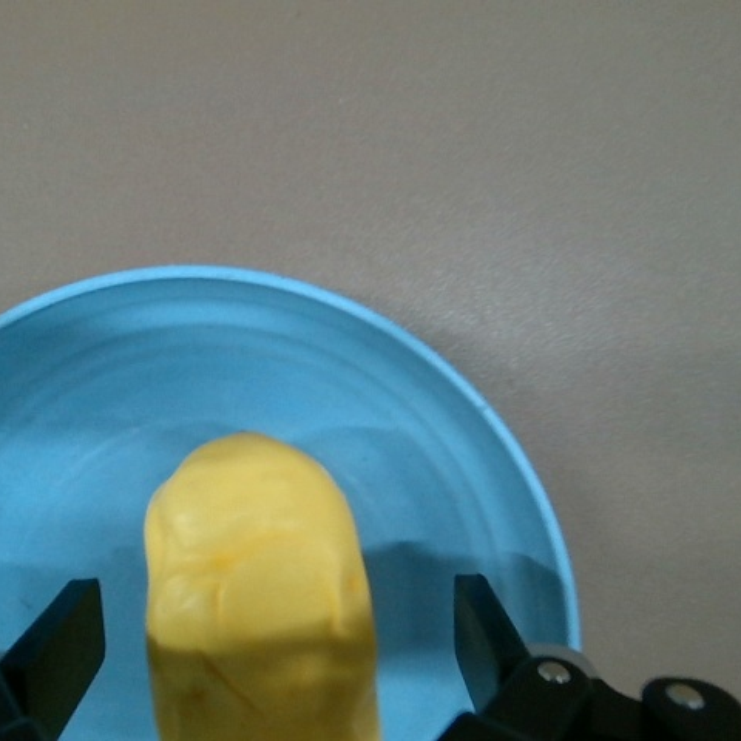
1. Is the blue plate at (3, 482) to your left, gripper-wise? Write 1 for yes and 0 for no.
1
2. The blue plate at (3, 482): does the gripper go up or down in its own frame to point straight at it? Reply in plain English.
To aim directly at the blue plate at (3, 482), the end effector must shift, in its own frame, up.
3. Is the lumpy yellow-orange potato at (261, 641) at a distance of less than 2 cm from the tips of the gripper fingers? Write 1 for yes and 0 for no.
0
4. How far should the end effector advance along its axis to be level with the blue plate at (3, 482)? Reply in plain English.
The fingertips would draw even with the blue plate at (3, 482) after a forward move of 0.3 in.
